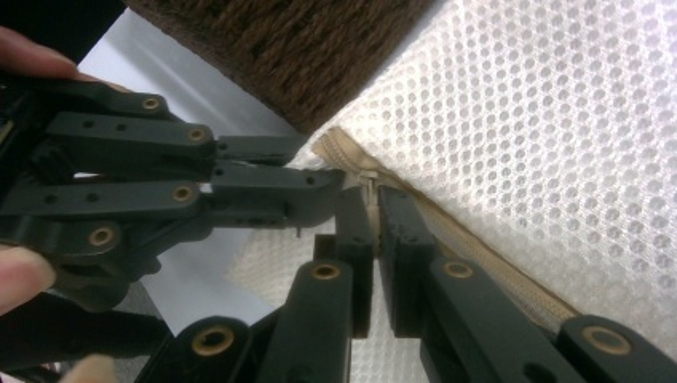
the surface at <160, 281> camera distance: 21.2 cm.
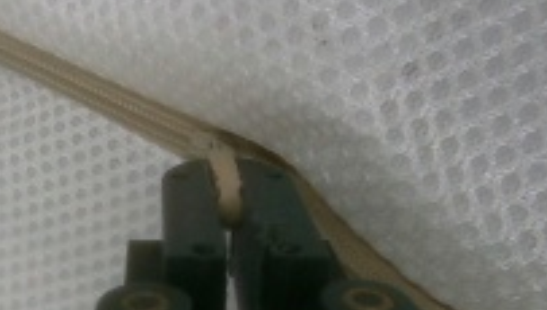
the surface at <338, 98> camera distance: 11.2 cm.
